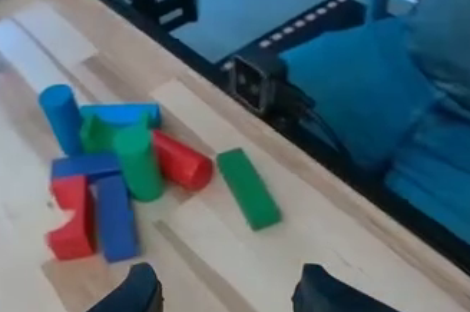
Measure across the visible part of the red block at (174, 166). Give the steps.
Actual span ≈ 3.1 cm
Opposite edges: (168, 179), (185, 146)
Span in pixels = √((185 - 168)² + (179 - 146)²) = 37 px
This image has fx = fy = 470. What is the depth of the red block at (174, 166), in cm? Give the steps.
Distance from the camera = focal length · actual span / span in pixels = 470 · 3.1 / 37 = 39.4 cm
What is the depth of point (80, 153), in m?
0.42
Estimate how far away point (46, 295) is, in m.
0.34
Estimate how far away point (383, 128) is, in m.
0.61
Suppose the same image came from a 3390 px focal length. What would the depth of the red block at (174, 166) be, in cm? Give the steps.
Distance from the camera = focal length · actual span / span in pixels = 3390 · 3.1 / 37 = 284.0 cm
